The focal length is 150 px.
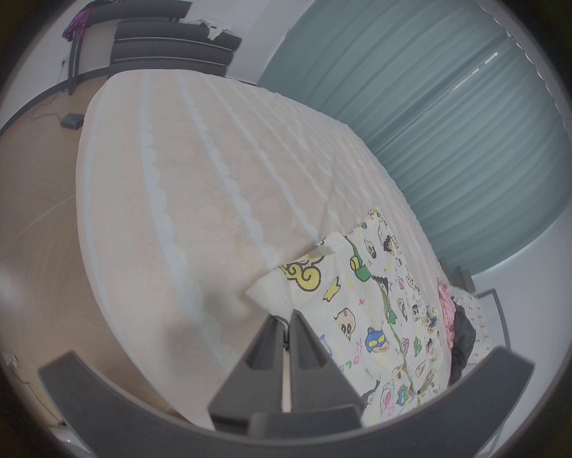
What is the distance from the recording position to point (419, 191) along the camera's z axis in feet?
3.57

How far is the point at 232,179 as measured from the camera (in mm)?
170

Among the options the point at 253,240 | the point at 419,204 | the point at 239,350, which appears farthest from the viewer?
the point at 419,204

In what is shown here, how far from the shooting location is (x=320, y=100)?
1227 mm

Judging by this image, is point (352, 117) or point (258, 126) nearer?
point (258, 126)

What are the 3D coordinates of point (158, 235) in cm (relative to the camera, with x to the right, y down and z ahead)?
(-10.4, 0.5, 10.4)

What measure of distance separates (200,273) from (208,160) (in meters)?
0.13

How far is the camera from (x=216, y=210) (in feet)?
0.47

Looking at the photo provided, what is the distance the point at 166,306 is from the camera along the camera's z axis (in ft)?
0.29

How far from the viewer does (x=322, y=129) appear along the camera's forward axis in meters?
0.52

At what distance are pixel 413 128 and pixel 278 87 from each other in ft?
4.79

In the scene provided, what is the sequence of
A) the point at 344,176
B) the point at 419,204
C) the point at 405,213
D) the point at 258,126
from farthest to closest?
1. the point at 419,204
2. the point at 405,213
3. the point at 344,176
4. the point at 258,126

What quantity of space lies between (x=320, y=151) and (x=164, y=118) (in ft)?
1.14

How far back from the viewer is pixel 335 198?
0.29 m

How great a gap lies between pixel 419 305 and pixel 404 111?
1445 mm

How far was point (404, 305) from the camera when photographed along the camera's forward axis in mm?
256

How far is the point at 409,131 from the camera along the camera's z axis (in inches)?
36.48

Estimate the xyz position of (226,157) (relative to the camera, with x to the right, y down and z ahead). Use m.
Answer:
(-0.076, -0.092, 0.182)

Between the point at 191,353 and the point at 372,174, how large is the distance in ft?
2.51

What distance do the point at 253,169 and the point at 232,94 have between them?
0.908 feet

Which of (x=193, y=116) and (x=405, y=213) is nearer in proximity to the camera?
(x=193, y=116)

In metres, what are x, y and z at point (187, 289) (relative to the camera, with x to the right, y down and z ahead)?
(-0.074, 0.046, 0.101)

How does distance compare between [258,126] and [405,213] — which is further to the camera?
[405,213]
